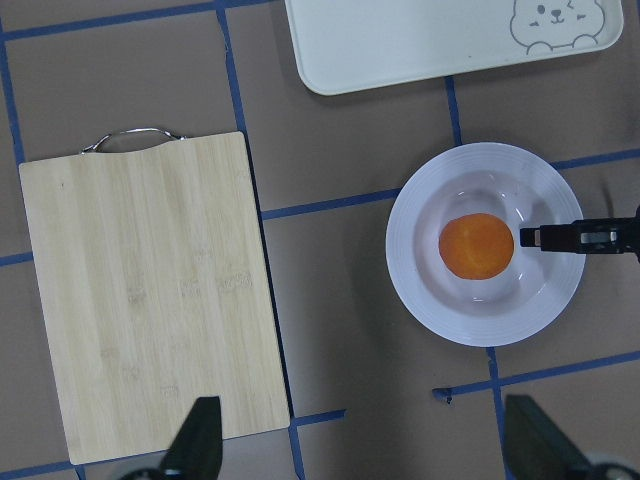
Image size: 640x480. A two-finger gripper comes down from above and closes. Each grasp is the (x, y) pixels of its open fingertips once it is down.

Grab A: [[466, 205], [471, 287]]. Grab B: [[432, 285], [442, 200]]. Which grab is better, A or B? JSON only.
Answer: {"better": "A", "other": "misses"}

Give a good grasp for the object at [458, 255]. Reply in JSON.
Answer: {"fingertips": [[471, 288], [479, 204]]}

